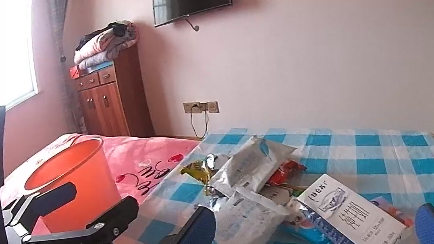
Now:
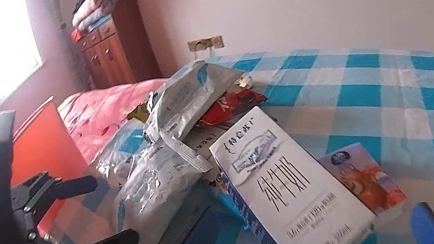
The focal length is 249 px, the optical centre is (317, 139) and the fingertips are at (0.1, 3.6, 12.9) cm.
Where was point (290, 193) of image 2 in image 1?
[359, 220]
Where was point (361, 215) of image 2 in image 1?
[399, 227]
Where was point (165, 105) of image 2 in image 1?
[234, 167]
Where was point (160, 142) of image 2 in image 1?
[239, 195]
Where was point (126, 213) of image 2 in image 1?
out of view
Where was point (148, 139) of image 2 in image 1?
[217, 192]
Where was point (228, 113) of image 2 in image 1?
[284, 177]
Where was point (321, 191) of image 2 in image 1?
[377, 217]
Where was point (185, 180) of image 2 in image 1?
[275, 221]
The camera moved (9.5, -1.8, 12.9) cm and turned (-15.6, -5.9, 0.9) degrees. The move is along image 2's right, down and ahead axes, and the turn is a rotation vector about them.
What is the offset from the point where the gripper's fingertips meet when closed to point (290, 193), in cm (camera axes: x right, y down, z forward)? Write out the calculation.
Match in image 1: (359, 220)
Lens distortion: small
Without the rotation = (359, 220) rotated by (15.6, 5.9, -0.9) degrees = (384, 150)
Disparity in x = 384 - 290 = 94 px
Pixels from centre = 384 - 317 = 67 px
Depth = (focal length * move right - pixels from centre * move ahead) / disparity = (249 * 9.5 - 67 * 12.9) / 94 = (2365.5 - 864.3) / 94 = 1501.2 / 94 = 16.0 cm
Right of the camera = (x - centre x) * depth / focal length = (290 - 317) * 16.0 / 249 = -1.7 cm
Down from the camera = (y - centre y) * depth / focal length = (193 - 139) * 16.0 / 249 = 3.5 cm
From the fingertips = (right, down, depth) - fingertips = (-1.7, 3.5, 16.0) - (0.1, 3.6, 12.9) = (-1.8, -0.1, 3.1) cm
Would the fingertips close on that exact spot? no
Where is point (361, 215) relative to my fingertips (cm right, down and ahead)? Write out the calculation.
Match in image 1: (399, 227)
Lens distortion: too large to triangulate
Depth: about 13.4 cm
Right of the camera: about 2.5 cm
Down from the camera: about 4.3 cm
From the fingertips = (right, down, depth) - fingertips = (2.5, 4.3, 13.4) - (0.1, 3.6, 12.9) = (2.4, 0.7, 0.5) cm
Would the fingertips close on that exact spot? maybe
